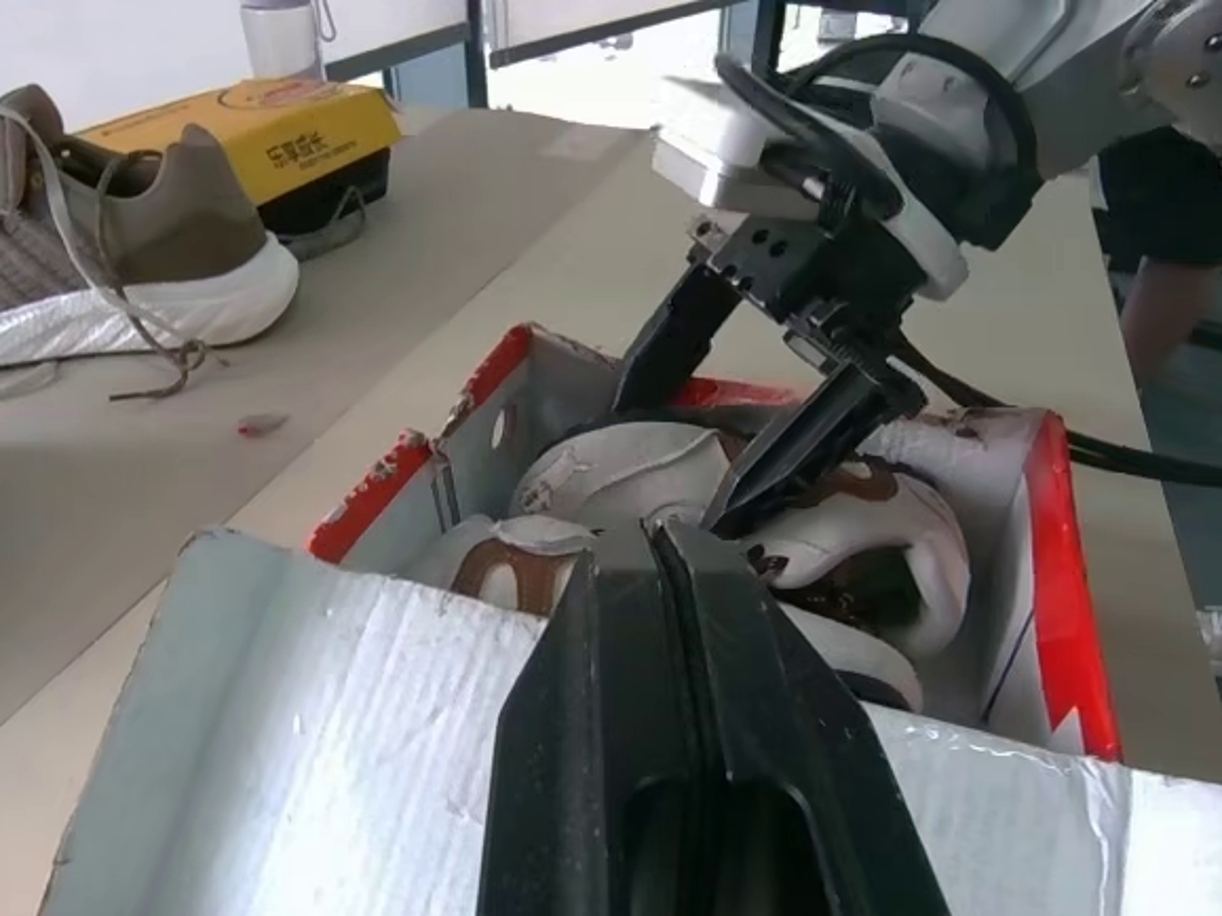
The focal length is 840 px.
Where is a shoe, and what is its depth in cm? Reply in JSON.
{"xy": [866, 549], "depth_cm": 24.8}
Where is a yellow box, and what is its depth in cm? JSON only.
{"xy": [290, 131], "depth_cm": 47.9}
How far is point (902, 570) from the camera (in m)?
0.251
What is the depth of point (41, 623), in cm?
28.5
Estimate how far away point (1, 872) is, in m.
0.206
